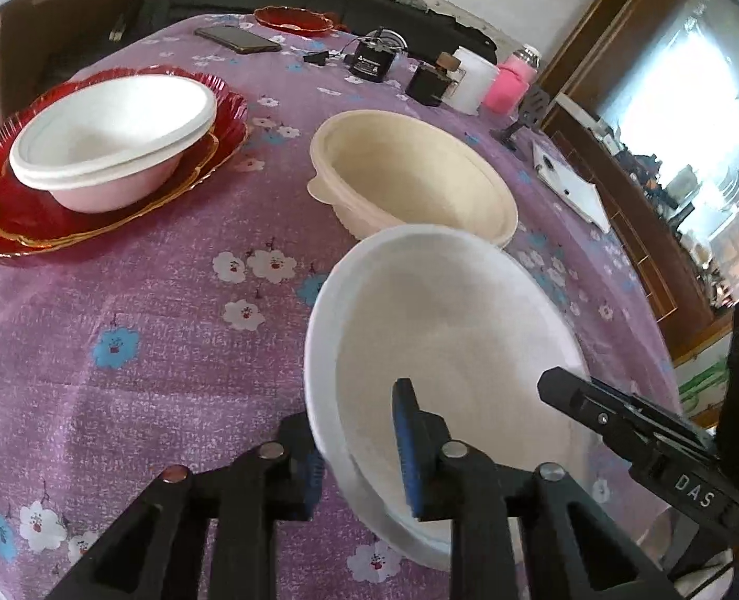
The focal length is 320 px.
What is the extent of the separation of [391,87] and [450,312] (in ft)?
1.384

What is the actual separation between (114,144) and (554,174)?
0.623 metres

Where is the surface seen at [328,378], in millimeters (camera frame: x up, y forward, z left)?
(-23, 92, 12)

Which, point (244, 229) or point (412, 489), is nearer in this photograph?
point (412, 489)

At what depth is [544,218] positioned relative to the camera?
36.4 cm

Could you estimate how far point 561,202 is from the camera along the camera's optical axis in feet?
1.440

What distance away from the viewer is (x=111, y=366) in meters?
0.105

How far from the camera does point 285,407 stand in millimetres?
132

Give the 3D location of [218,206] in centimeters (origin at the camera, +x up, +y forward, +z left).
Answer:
(5.8, 17.6, 9.2)

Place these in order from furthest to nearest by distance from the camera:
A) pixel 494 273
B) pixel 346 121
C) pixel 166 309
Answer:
pixel 346 121 > pixel 494 273 > pixel 166 309

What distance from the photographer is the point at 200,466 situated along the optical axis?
104mm

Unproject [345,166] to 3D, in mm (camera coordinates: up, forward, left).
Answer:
(96, 218, 17)

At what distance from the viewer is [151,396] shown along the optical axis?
0.108m

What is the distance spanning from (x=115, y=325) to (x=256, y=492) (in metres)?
0.113

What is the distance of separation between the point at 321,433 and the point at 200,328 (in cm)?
8.7

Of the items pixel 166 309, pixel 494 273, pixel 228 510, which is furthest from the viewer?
pixel 494 273

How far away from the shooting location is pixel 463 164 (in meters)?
0.240

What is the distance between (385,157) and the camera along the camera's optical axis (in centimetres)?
24.2

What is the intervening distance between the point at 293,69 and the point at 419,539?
1.539 ft

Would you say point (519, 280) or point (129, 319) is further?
point (519, 280)

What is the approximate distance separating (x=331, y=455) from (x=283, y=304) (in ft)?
0.316

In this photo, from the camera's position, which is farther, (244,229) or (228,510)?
(244,229)

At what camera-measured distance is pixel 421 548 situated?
0.072m
